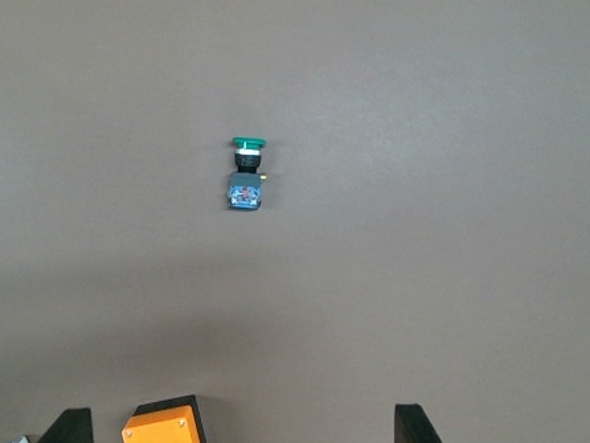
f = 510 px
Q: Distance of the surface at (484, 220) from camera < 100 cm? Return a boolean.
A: True
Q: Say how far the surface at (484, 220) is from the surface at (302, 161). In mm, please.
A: 222 mm
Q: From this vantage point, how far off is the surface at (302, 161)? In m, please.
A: 0.586 m
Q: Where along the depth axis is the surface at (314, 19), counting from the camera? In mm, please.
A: 572 mm
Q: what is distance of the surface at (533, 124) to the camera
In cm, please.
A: 59.0 cm
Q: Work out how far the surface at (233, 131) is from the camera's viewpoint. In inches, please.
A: 22.9 in
